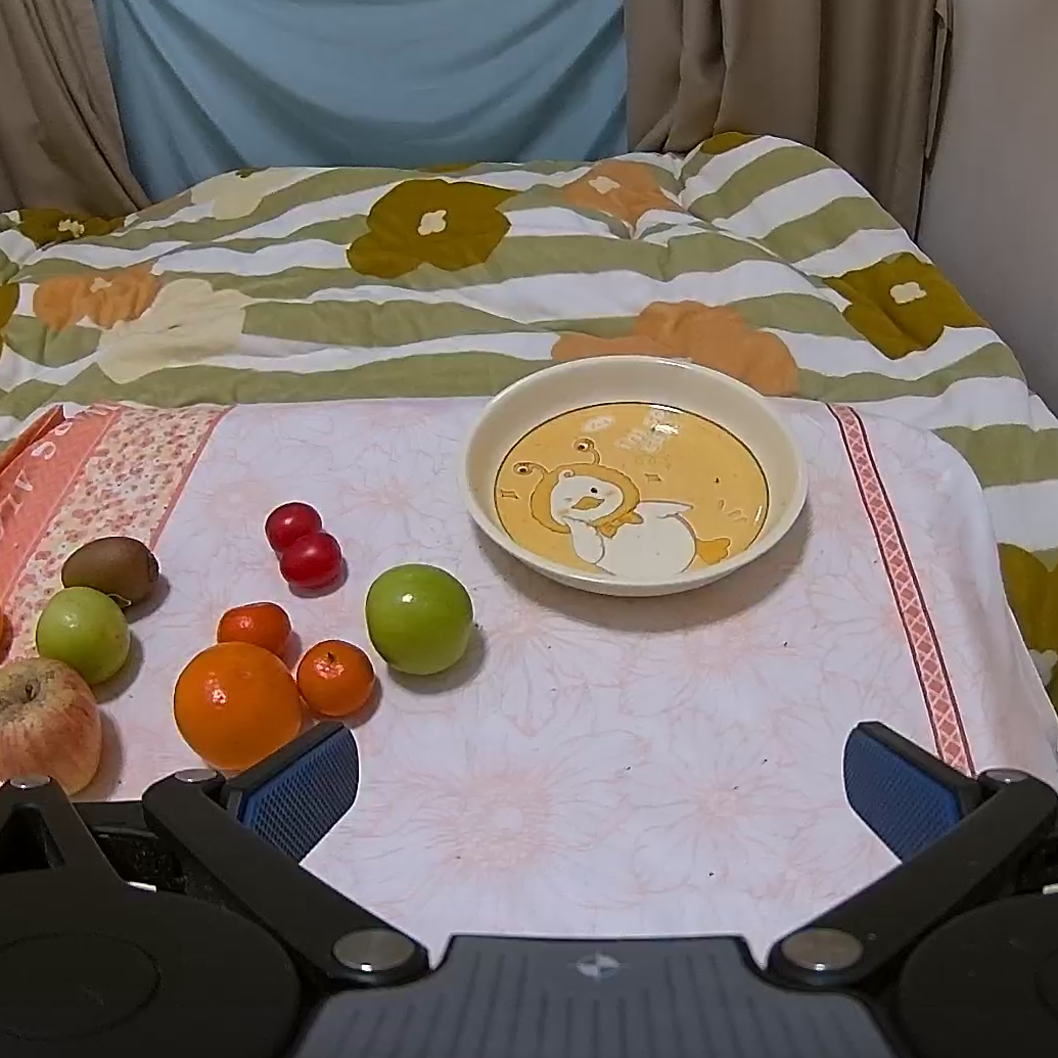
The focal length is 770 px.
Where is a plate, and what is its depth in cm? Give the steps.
Position in the image: (621, 474)
Opposite edges: (461, 475), (805, 475)
Size in pixels = 805 - 461 = 344 px
True size ≈ 19.3 cm
Depth = focal length × true size / size in pixels = 770 × 19.3 / 344 = 43.2 cm
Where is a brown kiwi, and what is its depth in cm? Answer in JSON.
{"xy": [121, 567], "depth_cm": 36.7}
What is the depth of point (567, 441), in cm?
47.7
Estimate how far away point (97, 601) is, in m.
0.344
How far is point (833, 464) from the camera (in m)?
0.471
